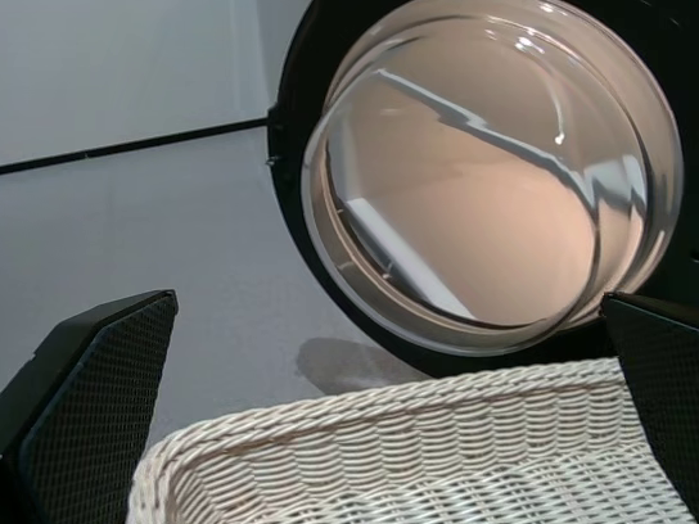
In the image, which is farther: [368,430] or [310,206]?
[310,206]

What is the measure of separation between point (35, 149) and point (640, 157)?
1917 mm

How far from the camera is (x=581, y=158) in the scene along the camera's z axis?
336 mm

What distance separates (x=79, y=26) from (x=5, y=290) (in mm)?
916

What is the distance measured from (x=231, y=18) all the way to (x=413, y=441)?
1.704m

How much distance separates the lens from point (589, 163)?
1.101 ft

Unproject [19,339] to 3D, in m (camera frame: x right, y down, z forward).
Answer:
(-0.661, 0.156, 0.980)

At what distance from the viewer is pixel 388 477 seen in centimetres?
31.2

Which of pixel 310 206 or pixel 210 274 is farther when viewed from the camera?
pixel 210 274

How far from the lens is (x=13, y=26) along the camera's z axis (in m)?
1.490

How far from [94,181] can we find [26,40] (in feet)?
1.560

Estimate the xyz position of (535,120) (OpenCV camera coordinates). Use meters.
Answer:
(0.124, -0.095, 0.338)

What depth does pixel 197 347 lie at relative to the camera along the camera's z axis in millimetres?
925

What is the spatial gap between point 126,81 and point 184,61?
0.208 m

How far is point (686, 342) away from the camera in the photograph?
0.267 ft

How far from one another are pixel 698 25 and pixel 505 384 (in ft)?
0.787

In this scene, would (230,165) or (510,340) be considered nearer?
(510,340)

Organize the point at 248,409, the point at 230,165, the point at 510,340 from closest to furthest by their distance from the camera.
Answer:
the point at 510,340
the point at 248,409
the point at 230,165

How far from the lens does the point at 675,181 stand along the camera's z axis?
0.337 m

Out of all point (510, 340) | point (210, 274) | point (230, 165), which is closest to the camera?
point (510, 340)

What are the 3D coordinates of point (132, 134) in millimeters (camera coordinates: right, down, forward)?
(-783, -463, 1789)

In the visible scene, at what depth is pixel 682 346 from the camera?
3.25 inches

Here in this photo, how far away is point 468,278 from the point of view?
0.416 metres
